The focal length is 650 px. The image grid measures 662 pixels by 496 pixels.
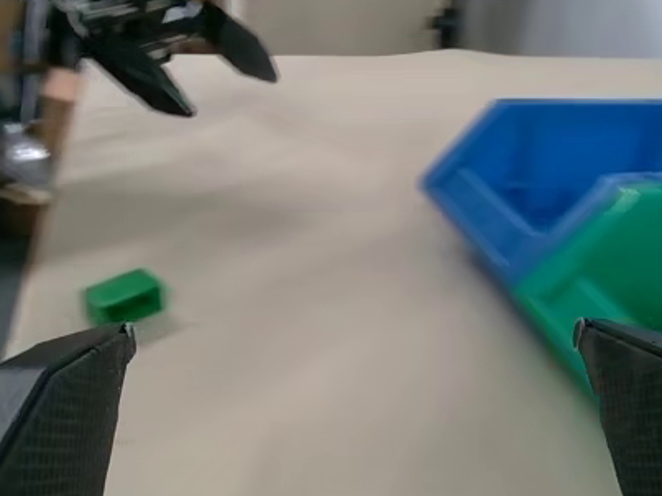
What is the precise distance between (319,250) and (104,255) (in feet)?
0.369

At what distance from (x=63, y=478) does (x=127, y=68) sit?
0.330m

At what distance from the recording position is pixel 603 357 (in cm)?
9.5

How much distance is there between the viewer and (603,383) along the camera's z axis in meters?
0.095

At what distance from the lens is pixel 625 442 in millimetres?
88

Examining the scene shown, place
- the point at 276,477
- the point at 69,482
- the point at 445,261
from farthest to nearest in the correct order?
the point at 445,261 → the point at 276,477 → the point at 69,482

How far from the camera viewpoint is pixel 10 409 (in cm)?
6.6

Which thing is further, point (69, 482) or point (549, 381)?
point (549, 381)

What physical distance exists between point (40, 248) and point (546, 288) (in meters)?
0.249

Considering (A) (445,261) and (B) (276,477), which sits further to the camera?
(A) (445,261)

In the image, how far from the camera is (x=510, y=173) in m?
0.375

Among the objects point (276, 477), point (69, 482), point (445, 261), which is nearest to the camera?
point (69, 482)

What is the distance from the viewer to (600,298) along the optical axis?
0.833 feet

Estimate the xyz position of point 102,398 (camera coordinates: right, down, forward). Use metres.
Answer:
(-0.031, 0.020, 0.086)

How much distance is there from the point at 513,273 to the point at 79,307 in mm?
195

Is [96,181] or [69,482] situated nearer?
[69,482]

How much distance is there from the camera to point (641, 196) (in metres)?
0.259

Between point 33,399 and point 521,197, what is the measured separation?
34.8cm

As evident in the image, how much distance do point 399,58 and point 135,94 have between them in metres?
0.418

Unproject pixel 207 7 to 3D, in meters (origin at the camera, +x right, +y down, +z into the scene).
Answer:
(-0.076, -0.148, 0.408)

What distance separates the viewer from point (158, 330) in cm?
28.4

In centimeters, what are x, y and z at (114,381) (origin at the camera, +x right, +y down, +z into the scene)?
(-3.1, 1.9, 9.2)

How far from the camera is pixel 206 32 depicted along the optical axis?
0.411 metres
